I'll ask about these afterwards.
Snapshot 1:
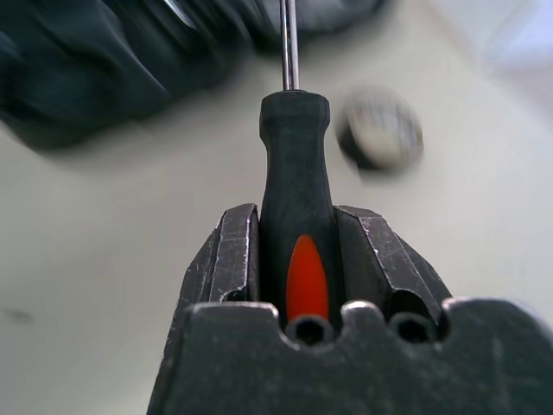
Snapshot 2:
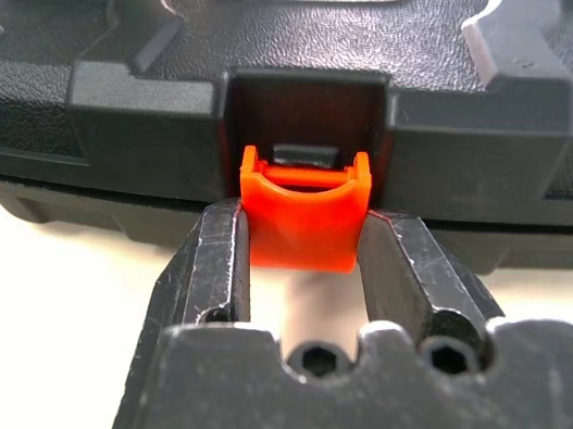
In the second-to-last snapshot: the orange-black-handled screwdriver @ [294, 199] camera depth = 10 centimetres
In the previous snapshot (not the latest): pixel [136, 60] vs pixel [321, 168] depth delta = 7 centimetres
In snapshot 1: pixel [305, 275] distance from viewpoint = 8 centimetres
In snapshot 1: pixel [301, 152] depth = 10 centimetres
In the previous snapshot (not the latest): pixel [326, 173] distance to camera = 10 centimetres
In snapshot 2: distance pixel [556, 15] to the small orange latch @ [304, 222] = 8 centimetres
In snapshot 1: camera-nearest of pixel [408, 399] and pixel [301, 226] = pixel [408, 399]
